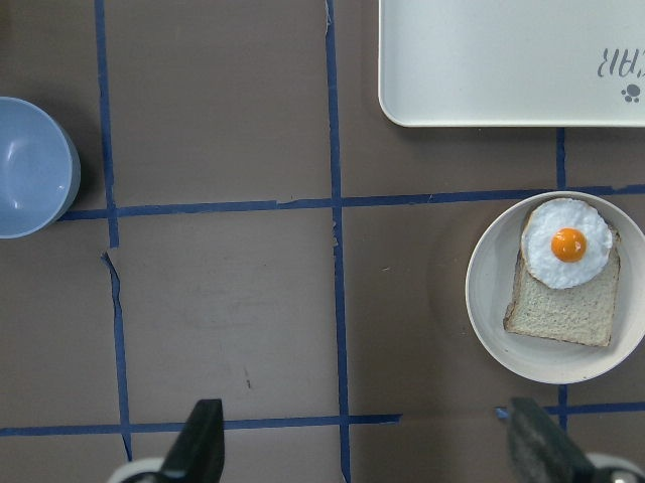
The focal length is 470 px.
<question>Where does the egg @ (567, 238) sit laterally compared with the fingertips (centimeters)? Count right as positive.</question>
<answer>+23.0</answer>
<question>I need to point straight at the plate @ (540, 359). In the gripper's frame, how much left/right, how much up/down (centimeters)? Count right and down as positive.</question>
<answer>+21.7, +10.3</answer>
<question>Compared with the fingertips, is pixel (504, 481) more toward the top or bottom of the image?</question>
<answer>bottom</answer>
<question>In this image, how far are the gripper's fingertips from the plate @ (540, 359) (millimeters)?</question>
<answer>407</answer>
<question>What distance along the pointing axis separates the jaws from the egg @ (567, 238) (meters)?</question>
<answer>0.310</answer>
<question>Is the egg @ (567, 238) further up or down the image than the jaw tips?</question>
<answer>up</answer>
